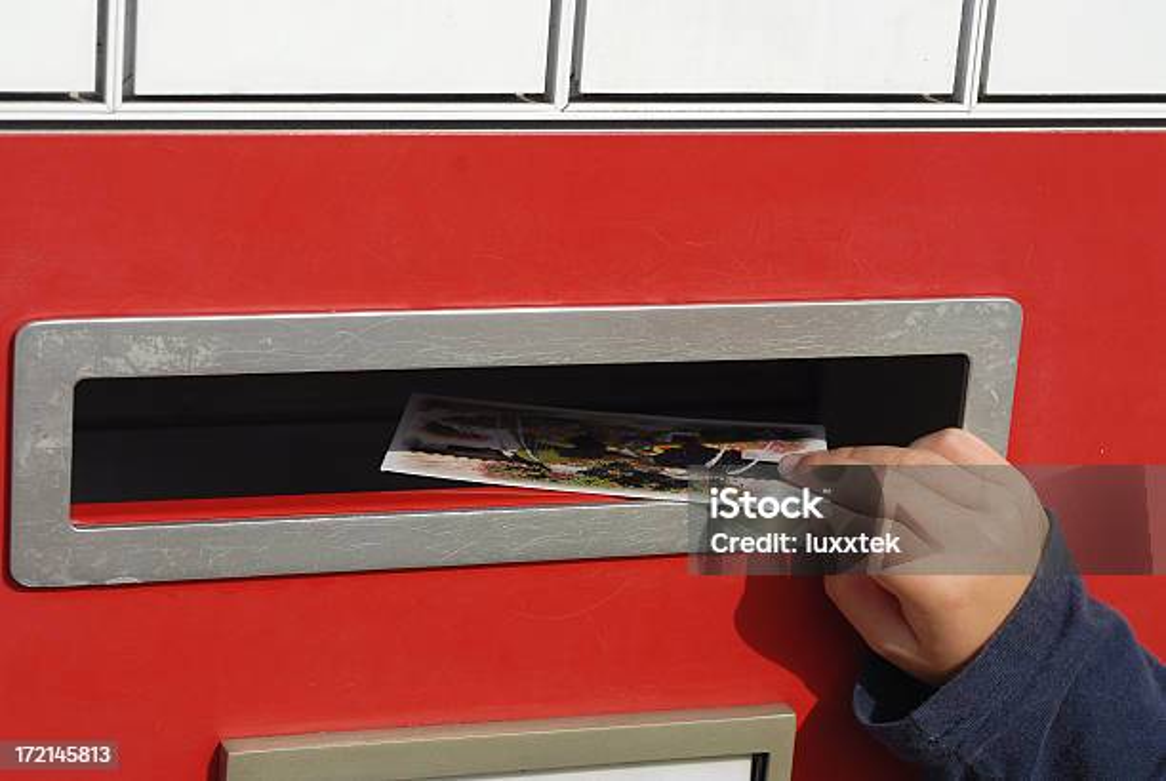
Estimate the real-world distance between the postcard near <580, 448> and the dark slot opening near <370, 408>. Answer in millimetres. about 127 millimetres
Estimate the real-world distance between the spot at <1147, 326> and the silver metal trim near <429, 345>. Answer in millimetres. about 242 millimetres
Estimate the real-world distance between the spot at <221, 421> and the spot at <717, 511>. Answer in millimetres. about 213 millimetres
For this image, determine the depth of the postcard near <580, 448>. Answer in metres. about 0.89 metres
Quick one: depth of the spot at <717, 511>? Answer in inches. about 33 inches
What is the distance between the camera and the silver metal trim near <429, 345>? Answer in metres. about 0.80 metres
